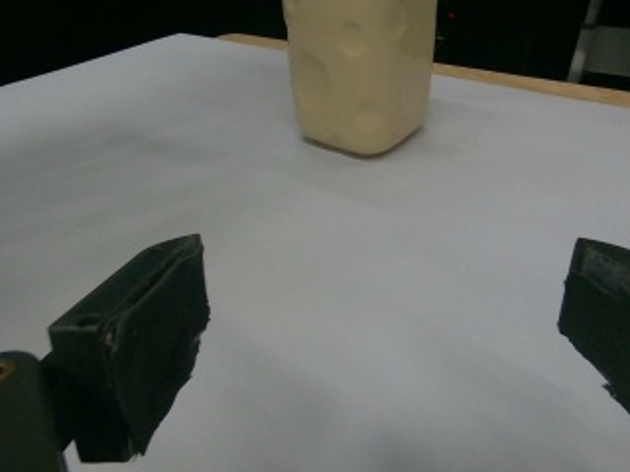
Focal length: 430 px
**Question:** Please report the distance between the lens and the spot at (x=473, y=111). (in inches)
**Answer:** 14.1 in.

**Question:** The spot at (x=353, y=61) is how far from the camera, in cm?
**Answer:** 26.0 cm.

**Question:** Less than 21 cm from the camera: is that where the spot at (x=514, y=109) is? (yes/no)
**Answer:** No.

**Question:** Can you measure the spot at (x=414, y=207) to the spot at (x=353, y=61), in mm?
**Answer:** 96 mm.

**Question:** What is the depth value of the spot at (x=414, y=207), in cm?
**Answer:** 25.6 cm.

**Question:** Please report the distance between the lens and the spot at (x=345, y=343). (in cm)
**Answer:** 18.3 cm.

